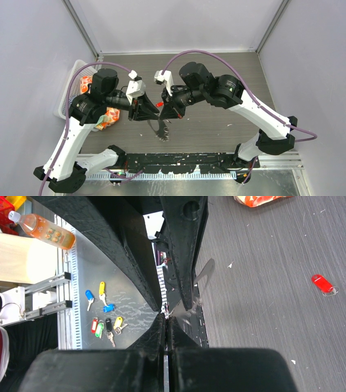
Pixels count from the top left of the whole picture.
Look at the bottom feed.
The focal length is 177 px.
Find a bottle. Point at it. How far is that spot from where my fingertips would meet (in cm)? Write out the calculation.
Where the fingertips would meet: at (167, 317), depth: about 14.9 cm
Bottle: at (41, 230), depth: about 60.3 cm
Ahead = object depth - fingertip depth = 60.3 - 14.9 = 45.4 cm
Right of the fingertips: about -44.4 cm
Down from the fingertips: about -24.4 cm
Distance = sqrt(ahead^2 + right^2 + down^2) = sqrt(45.4^2 + (-44.4)^2 + (-24.4)^2) = 68.0 cm
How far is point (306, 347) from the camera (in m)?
0.41
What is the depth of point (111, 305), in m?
0.61
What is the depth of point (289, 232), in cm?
44.5
